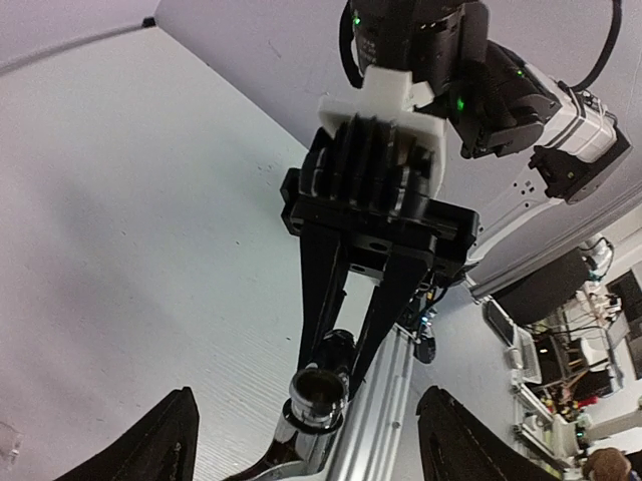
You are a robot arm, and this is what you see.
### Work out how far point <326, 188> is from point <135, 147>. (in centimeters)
41.5 centimeters.

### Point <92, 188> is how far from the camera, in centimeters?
35.9 centimeters.

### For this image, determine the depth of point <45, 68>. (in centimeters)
38.0 centimeters.

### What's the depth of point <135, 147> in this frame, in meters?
0.432 meters.

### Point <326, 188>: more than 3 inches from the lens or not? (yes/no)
Yes.

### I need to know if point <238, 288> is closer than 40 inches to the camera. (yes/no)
Yes.

